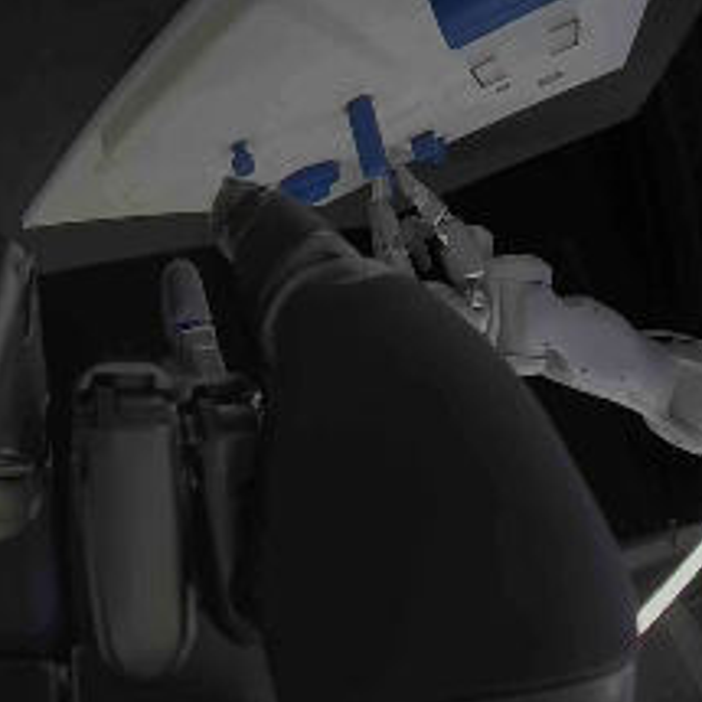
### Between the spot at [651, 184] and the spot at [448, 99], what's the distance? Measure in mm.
1252

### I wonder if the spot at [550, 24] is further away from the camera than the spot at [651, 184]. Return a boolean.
False

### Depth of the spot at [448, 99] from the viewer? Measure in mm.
318

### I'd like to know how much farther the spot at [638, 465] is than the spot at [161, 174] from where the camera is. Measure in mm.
1145

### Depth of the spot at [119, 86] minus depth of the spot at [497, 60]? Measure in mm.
-70

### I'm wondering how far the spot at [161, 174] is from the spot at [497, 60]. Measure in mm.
216

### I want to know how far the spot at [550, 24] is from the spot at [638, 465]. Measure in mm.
1595

